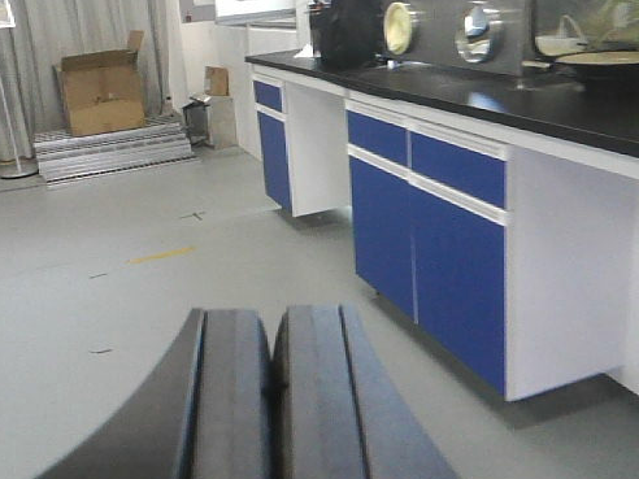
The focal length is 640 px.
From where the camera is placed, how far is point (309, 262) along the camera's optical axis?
2.55m

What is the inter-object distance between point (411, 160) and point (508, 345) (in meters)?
0.52

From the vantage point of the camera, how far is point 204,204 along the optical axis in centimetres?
334.8

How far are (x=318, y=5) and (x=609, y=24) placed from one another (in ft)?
3.75

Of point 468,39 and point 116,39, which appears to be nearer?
point 468,39

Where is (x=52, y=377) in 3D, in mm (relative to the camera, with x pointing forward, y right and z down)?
(1888, -788, 407)

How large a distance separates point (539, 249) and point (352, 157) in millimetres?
763

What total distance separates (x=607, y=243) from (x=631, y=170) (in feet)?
1.66

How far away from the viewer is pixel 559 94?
1.41 metres

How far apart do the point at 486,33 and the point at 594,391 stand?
0.93 m

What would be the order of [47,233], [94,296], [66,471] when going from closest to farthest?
[66,471] → [94,296] → [47,233]

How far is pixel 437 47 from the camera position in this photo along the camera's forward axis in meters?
1.78

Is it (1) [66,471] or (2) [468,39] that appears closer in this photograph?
(1) [66,471]

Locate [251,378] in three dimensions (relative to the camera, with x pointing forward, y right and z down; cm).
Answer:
(9.6, -1.0, 2.0)

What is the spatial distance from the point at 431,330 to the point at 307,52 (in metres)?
1.35

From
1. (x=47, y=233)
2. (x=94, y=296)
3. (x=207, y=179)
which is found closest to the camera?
(x=94, y=296)

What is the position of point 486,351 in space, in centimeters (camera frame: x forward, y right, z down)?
(160.1, 39.7, 26.4)

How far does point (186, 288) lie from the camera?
239.8 centimetres

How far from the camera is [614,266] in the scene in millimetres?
1539

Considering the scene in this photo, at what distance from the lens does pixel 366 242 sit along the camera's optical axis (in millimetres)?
2112

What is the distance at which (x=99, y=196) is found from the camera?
359.6 centimetres

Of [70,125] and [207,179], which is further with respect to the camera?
[70,125]

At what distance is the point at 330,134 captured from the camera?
272.3 cm
